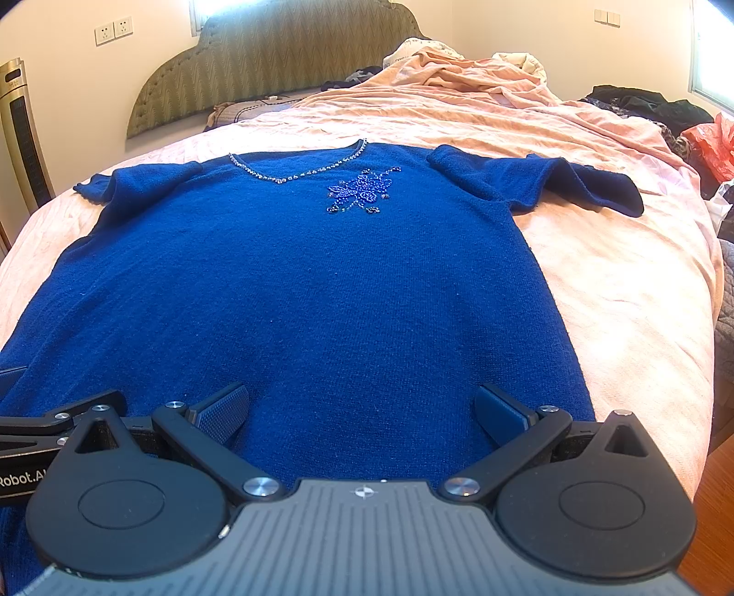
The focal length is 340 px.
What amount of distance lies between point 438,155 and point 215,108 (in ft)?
4.53

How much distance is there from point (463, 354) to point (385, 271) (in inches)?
2.90

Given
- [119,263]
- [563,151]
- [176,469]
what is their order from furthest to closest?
[563,151] > [119,263] > [176,469]

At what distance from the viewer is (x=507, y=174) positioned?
30.7 cm

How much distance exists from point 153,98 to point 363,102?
1040 millimetres

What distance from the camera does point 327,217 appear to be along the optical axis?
267 mm

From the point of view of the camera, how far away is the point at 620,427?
0.227 ft

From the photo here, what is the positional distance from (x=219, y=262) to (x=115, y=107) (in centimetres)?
148.2

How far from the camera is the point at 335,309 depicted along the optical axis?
0.18 meters

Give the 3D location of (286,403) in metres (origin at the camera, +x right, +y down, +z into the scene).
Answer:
(-0.033, 0.041, 0.138)

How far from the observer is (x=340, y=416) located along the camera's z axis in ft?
0.44

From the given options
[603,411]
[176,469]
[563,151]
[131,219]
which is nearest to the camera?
[176,469]

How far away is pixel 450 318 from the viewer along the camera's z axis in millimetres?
174

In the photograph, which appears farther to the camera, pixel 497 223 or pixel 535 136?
pixel 535 136

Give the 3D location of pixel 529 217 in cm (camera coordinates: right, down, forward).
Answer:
(13.8, -7.6, 25.5)

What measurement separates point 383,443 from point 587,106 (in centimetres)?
92.6

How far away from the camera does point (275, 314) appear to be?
0.591 feet

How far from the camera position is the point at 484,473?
2.39 inches

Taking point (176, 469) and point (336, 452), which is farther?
point (336, 452)

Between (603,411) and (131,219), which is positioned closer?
(603,411)

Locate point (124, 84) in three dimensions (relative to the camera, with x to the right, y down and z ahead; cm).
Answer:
(-102.8, -95.9, 94.4)

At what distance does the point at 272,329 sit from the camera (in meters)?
0.17

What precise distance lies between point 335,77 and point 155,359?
6.206 ft
